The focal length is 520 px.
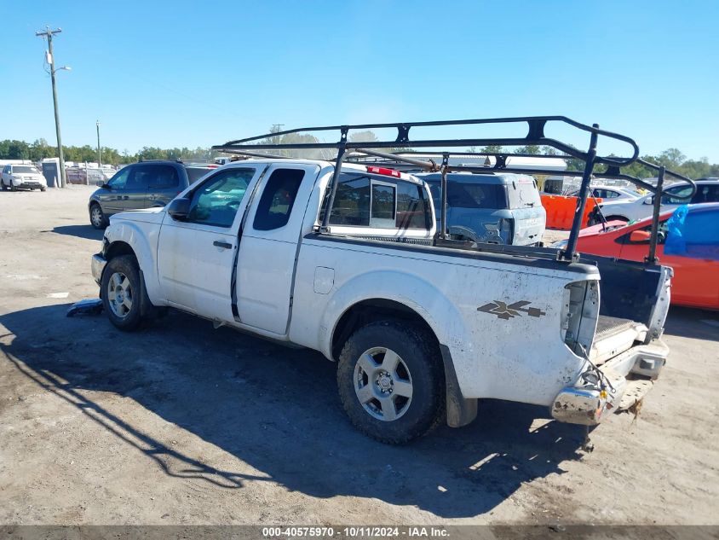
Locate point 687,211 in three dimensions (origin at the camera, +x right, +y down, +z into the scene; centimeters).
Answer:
(466, -83, 734)

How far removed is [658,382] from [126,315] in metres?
5.53

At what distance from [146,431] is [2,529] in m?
1.10

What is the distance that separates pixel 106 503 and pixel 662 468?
3.53m

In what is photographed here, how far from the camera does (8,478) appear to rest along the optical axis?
10.1ft

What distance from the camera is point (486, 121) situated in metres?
3.25

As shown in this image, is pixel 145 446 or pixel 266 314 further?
pixel 266 314

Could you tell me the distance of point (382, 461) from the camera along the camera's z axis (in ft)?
11.3

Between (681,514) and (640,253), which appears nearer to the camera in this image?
(681,514)

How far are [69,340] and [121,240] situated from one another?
46.5 inches

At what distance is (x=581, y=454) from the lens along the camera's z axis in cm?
366

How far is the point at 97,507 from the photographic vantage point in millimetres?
2867

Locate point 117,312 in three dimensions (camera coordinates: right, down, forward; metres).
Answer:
(-2.68, 0.47, 5.74)

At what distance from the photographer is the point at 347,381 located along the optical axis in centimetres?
382

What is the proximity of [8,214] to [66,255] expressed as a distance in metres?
9.90

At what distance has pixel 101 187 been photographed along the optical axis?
1398 centimetres

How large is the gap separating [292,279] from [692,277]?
5955mm

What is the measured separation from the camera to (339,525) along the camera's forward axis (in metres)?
2.79

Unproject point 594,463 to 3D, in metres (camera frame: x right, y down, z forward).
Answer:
(1.61, 1.33, 3.54)

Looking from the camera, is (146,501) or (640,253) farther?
(640,253)

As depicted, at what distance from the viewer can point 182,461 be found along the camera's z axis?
3.34 m

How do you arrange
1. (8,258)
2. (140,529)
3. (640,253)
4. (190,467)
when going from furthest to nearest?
(8,258), (640,253), (190,467), (140,529)

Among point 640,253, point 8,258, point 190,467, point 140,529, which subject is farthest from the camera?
point 8,258
